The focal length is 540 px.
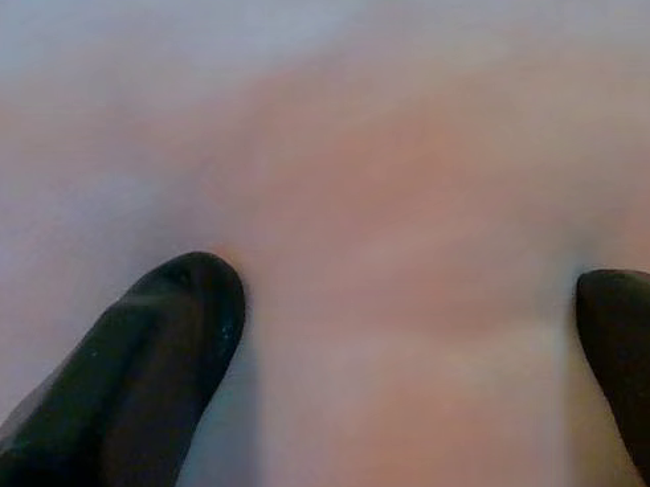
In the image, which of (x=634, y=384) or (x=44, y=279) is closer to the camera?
(x=634, y=384)

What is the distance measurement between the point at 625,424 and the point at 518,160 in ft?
0.168

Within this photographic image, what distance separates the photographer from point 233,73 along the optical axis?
4.55 inches

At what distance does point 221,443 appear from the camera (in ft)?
0.291

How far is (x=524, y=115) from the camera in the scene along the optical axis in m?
0.108

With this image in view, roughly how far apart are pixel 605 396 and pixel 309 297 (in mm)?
55

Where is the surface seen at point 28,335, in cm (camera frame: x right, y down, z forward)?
(-5.1, 1.6, 9.6)

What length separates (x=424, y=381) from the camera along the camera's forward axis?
92mm

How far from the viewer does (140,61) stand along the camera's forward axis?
0.119 metres

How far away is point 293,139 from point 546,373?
0.066 metres

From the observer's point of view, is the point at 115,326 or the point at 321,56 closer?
the point at 115,326

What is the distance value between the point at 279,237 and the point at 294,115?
0.026m

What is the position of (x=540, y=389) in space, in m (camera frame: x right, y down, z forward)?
(0.037, 0.025, 0.091)

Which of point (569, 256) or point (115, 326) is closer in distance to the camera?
point (115, 326)

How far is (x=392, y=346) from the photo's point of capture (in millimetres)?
96

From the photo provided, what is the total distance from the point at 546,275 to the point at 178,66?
0.289 feet

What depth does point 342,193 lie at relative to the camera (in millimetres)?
106

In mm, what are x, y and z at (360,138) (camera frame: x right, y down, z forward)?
(7, -21, 107)

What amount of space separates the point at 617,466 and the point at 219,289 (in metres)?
0.073

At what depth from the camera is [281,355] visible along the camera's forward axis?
96mm

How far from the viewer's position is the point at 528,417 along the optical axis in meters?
0.088
